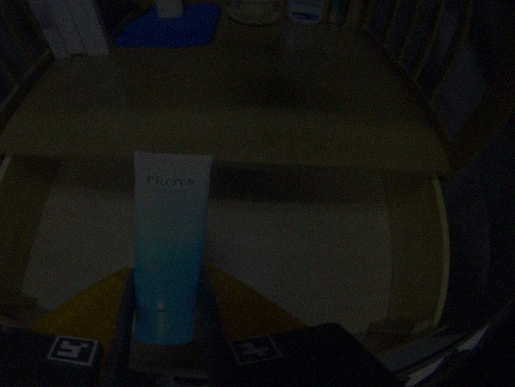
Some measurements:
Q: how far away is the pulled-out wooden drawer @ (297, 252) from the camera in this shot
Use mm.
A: 319
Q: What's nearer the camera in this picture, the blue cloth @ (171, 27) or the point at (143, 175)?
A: point at (143, 175)
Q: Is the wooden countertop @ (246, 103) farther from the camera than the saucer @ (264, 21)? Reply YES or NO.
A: NO.
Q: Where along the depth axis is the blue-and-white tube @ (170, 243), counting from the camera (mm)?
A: 117
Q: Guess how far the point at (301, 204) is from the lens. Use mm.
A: 349
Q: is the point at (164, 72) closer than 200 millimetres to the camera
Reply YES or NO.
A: NO.
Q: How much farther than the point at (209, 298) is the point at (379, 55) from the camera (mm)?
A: 232
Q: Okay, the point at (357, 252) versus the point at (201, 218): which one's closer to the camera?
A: point at (201, 218)
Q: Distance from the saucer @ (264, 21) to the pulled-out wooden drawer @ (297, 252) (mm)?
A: 378
